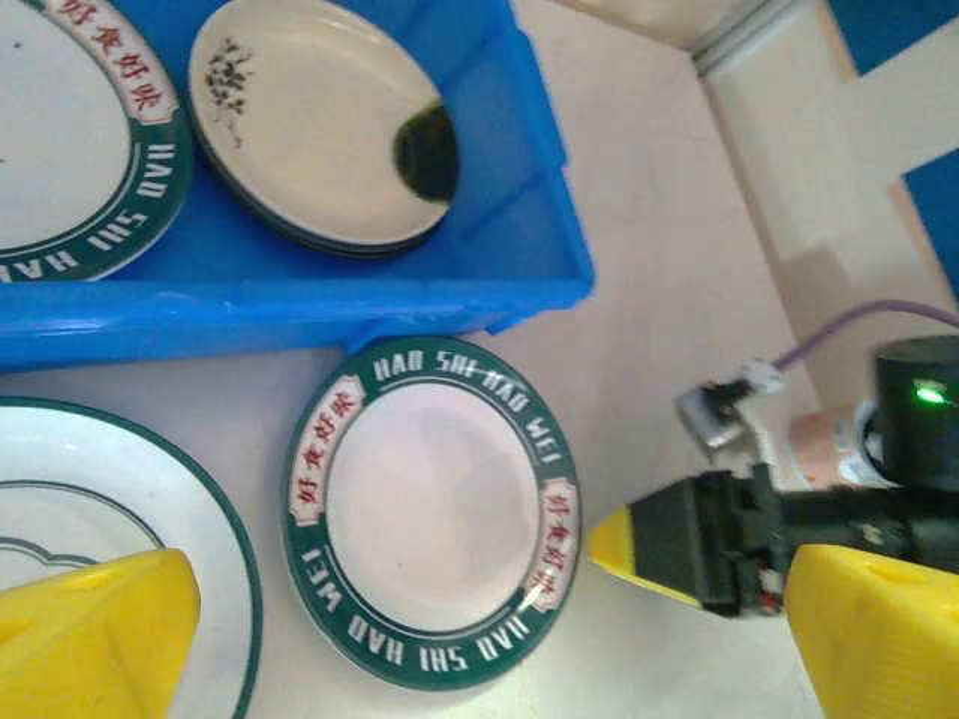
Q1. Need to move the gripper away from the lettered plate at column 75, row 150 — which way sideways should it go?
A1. Right

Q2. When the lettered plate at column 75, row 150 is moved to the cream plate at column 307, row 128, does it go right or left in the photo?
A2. Right

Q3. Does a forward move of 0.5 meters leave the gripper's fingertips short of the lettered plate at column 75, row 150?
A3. No

